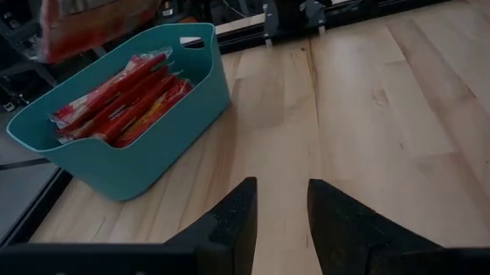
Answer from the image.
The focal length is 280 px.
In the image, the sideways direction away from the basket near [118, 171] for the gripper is right.
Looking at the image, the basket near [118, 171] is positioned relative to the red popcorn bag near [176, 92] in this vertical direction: down.
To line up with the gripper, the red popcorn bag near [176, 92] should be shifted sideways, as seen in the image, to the right.
